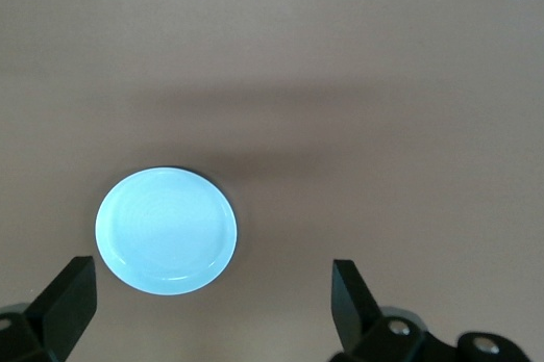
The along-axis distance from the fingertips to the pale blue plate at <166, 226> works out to 37cm.
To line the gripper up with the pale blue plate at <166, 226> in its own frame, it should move 9cm to the left and 12cm down.
